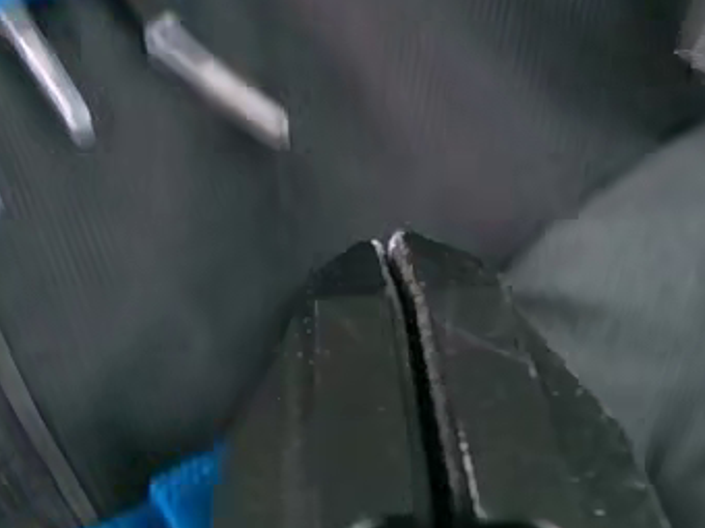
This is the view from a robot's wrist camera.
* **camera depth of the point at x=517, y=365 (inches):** 2.8
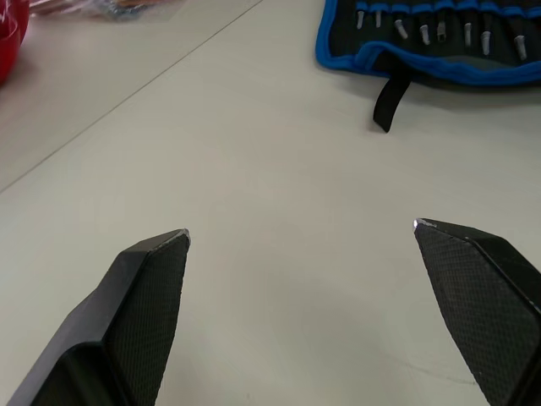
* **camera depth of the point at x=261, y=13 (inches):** 12.8
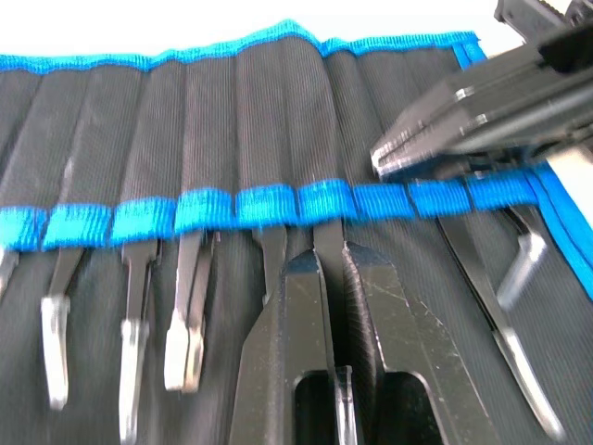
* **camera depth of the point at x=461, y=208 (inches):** 4.4
